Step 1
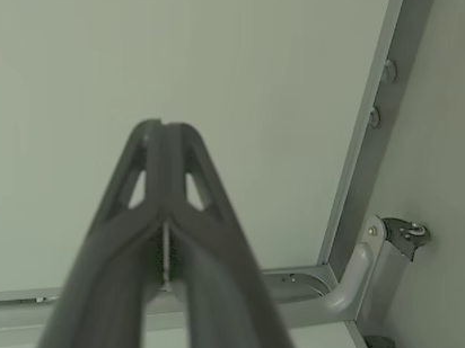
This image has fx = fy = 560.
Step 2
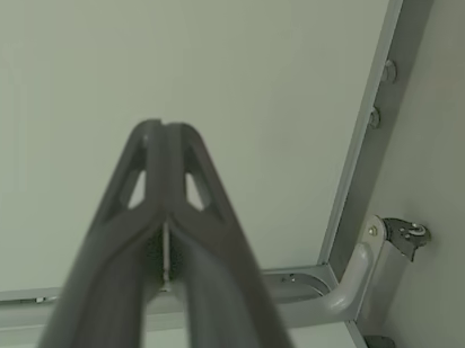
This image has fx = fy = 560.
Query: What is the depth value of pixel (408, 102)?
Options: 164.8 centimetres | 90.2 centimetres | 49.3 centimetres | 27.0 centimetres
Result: 90.2 centimetres
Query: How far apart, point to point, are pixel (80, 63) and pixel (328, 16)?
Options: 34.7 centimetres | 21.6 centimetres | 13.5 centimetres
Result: 34.7 centimetres
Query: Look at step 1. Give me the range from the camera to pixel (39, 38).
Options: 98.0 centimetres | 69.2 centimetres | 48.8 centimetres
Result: 69.2 centimetres
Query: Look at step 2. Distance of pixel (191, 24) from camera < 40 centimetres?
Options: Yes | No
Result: No
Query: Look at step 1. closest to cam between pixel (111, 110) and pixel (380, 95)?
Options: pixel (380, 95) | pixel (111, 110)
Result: pixel (111, 110)
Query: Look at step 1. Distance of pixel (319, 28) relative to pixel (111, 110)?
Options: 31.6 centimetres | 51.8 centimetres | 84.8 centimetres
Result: 31.6 centimetres
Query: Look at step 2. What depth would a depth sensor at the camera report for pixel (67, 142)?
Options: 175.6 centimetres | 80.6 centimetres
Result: 80.6 centimetres
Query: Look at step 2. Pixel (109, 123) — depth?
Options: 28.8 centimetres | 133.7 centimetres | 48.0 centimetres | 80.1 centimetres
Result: 80.1 centimetres
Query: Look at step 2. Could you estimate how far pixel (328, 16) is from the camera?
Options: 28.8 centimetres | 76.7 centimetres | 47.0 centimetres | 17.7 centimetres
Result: 76.7 centimetres
